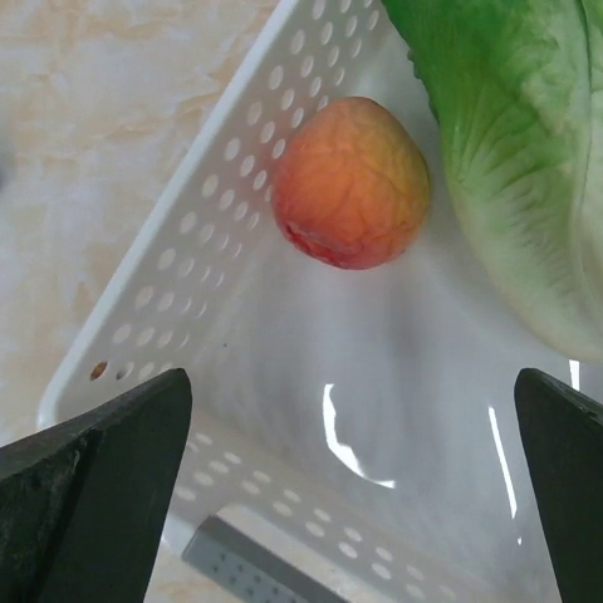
What's the distance from my viewpoint to the orange-red round fruit in centimeters?
~19.4 centimetres
how far is the hand from the basket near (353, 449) at the finger tips
[centimeters]
~10.6 centimetres
